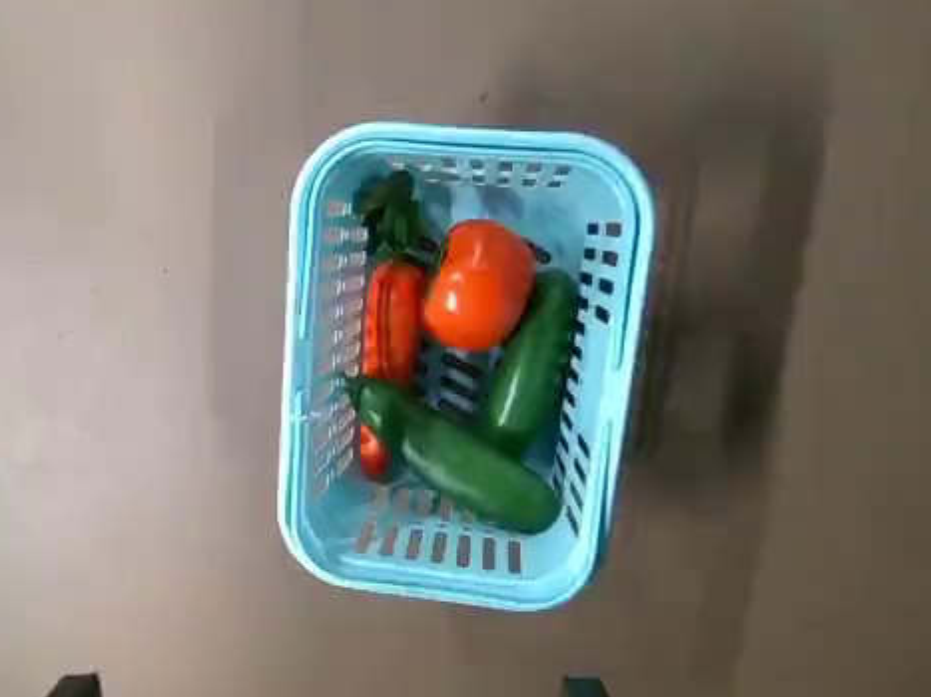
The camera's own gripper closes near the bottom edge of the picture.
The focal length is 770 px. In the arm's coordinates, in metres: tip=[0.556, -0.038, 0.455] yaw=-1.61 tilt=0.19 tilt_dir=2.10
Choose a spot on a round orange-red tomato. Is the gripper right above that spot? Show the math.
Round orange-red tomato: pixel (477, 283)
Going straight down, the gripper lands at: (462, 359)
Gap right in the image ≈ 0.014 m
Gap up in the image ≈ 0.062 m
Image right, in the arm's axes = (cos(yaw), sin(yaw)) = (cos(-1.61), sin(-1.61)) = (-0.039, -0.999)
Image up, in the arm's axes = (-sin(yaw), cos(yaw)) = (0.999, -0.039)
Move = gap right · image right + gap up · image up = 0.014 · (-0.039, -0.999) + 0.062 · (0.999, -0.039) = (0.061, -0.016) m
Target = tip + move = (0.556, -0.038) + (0.061, -0.016) = (0.617, -0.054) m
Length of the move = √(0.061² + (-0.016)²) = 0.063 m
Lined up (within 0.02 m)? 0.063 ≥ 0.02, so no
